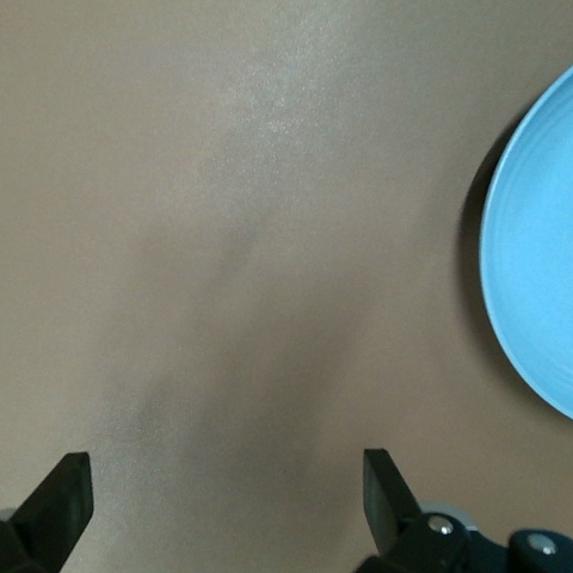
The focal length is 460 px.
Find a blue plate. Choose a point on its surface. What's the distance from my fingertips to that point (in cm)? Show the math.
Where the fingertips would meet: at (228, 456), depth ≈ 16.4 cm
Blue plate: at (560, 220), depth ≈ 22.9 cm
Forward = object depth - fingertip depth = 22.9 - 16.4 = 6.5 cm
Right of the fingertips ≈ 16.2 cm
Down from the fingertips ≈ -9.4 cm
Total distance = sqrt(forward^2 + right^2 + down^2) = sqrt(6.5^2 + 16.2^2 + (-9.4)^2) = 19.8 cm
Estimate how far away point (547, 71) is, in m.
0.223
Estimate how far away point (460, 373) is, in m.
0.245
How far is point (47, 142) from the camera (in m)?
0.230
